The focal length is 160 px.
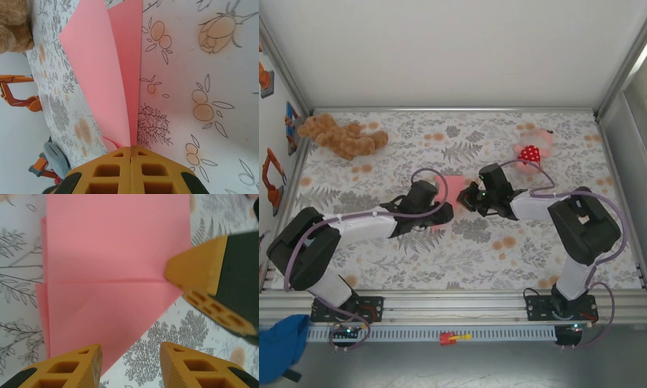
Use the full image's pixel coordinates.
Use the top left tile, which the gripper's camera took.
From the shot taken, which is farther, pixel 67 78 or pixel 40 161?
pixel 40 161

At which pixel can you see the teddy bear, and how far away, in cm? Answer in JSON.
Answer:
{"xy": [11, 24], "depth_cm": 33.1}

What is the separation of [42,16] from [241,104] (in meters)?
0.349

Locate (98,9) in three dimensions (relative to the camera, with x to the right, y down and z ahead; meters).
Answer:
(-0.026, -0.074, 0.135)

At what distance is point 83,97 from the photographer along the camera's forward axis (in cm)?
23.8

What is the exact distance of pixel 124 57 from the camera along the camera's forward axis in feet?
0.432

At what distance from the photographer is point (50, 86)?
384 millimetres

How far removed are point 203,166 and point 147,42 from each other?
0.313 feet

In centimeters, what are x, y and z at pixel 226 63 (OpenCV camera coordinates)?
(4.9, -1.7, 8.0)

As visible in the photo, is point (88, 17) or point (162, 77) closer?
point (162, 77)

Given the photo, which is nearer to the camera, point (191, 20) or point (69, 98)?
point (191, 20)

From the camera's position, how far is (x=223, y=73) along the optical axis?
0.083 m

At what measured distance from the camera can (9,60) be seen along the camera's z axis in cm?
57.4

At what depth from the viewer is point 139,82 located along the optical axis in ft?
0.439

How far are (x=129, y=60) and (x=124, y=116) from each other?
5.7 centimetres

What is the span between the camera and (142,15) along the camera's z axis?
0.374ft

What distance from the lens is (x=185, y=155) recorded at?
115 mm

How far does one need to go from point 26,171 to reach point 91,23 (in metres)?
0.678
